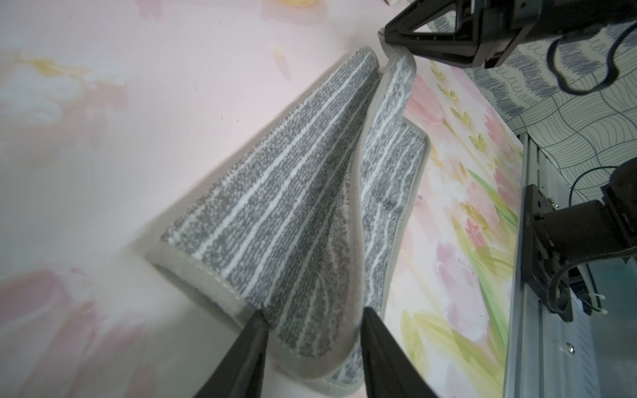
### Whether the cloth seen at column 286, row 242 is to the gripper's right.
No.

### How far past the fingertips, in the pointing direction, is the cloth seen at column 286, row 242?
Estimated 3.8cm.

